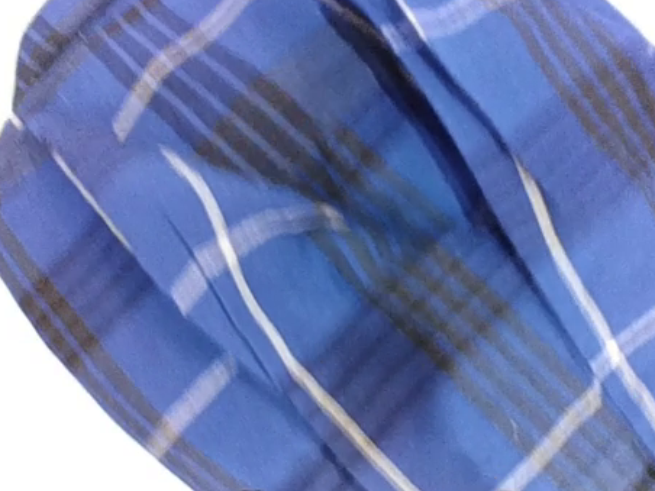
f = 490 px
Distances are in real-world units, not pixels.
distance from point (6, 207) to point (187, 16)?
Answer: Roughly 11.6 centimeters in a straight line.
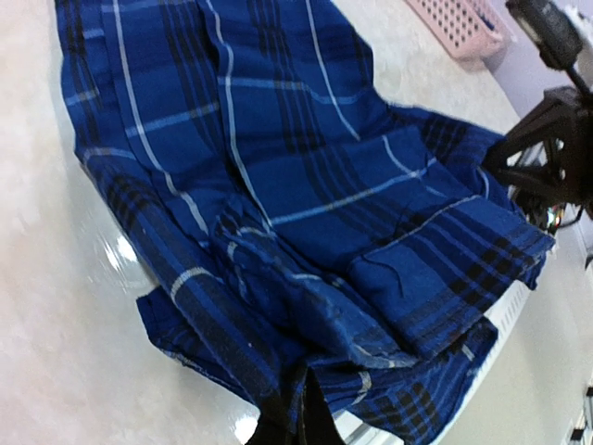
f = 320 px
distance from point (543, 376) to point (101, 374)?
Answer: Roughly 51.8 centimeters in a straight line.
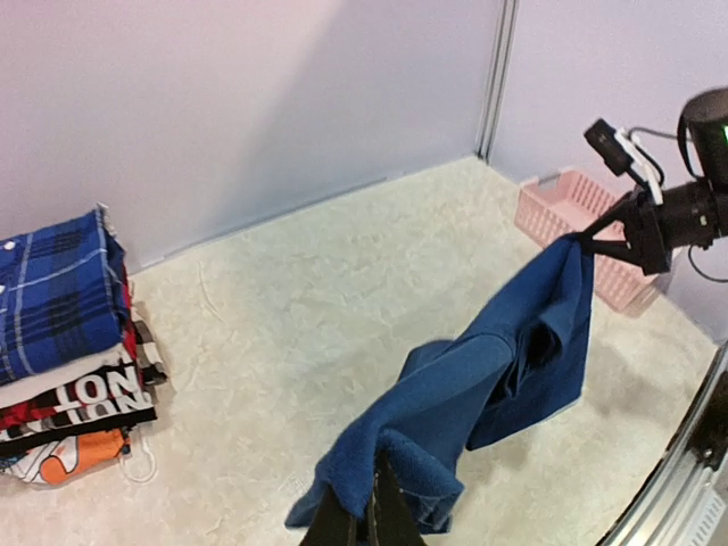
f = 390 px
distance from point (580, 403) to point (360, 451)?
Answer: Roughly 48.3 centimeters in a straight line.
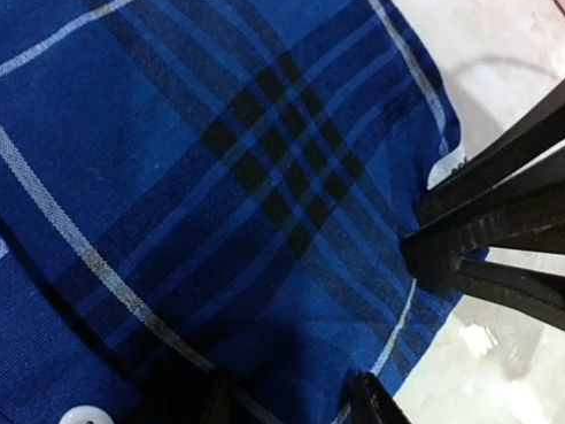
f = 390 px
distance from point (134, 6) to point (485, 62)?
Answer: Roughly 16.6 centimeters in a straight line.
